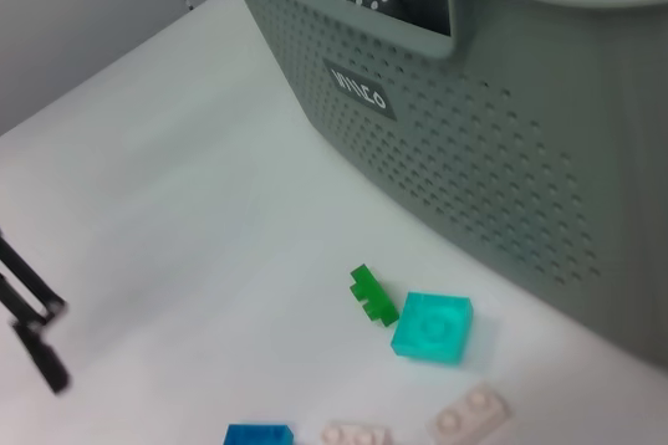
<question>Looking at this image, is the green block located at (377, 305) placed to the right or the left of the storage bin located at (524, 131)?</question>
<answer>left</answer>
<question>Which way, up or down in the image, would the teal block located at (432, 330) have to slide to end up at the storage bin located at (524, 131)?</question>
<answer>up</answer>
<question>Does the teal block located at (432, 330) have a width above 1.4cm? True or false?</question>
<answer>true</answer>
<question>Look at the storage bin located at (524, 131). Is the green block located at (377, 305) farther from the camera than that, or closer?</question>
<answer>farther</answer>
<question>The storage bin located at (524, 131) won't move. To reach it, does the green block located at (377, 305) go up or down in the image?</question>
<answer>up</answer>
